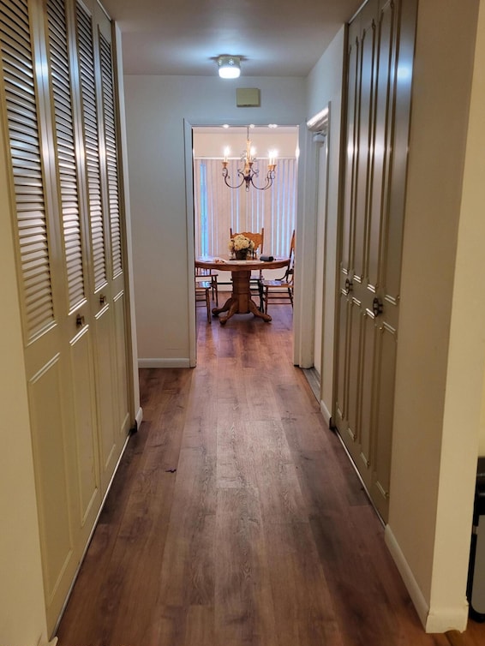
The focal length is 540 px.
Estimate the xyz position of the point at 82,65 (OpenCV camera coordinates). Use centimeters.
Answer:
(-68, -110, 228)

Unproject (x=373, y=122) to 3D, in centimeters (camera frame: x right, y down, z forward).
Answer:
(61, -94, 253)

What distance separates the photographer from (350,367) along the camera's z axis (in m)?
3.02

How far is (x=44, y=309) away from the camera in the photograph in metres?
1.69

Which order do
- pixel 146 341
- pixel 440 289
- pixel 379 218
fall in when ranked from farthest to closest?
pixel 146 341 → pixel 379 218 → pixel 440 289

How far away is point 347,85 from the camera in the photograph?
9.95ft

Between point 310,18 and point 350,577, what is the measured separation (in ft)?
8.95

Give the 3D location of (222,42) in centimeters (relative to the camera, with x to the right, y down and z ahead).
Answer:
(-12, -172, 329)

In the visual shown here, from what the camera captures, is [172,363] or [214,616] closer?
[214,616]

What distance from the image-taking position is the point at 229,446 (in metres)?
3.27

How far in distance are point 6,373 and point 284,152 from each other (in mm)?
7240

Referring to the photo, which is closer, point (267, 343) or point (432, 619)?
point (432, 619)

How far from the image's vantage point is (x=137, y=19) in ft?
9.45

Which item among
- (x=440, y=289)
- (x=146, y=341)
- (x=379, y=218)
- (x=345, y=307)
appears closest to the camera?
(x=440, y=289)

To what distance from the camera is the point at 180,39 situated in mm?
3227

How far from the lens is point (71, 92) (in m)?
2.08

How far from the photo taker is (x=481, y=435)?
196 cm

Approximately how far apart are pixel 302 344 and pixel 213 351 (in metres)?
0.96

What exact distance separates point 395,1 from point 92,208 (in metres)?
1.55

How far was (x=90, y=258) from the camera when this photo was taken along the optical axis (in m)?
2.33

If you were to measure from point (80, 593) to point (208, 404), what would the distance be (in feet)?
6.49

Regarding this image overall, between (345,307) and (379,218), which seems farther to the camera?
(345,307)

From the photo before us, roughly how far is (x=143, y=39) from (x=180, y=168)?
1285mm
